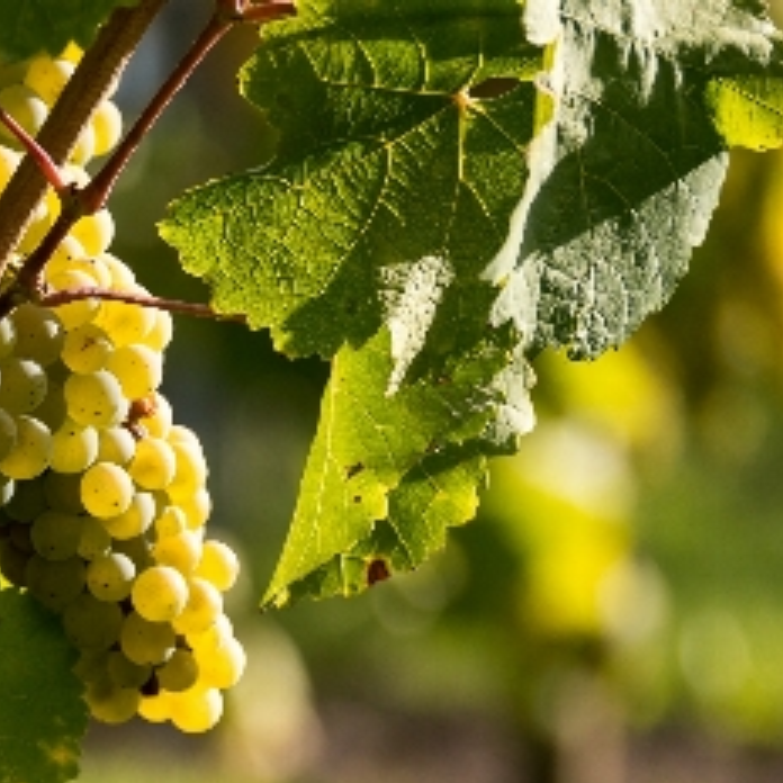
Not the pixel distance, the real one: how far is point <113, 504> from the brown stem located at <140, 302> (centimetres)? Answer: Best guess: 4.8 centimetres.
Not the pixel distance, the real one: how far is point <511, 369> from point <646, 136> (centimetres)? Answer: Best guess: 6.0 centimetres.
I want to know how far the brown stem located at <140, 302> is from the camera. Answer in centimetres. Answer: Somewhere near 86.1 centimetres.
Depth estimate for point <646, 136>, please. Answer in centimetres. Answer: 81.9 centimetres or so.
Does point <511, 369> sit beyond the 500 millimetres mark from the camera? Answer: Yes
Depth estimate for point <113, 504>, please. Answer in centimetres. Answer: Close to 86.5 centimetres.
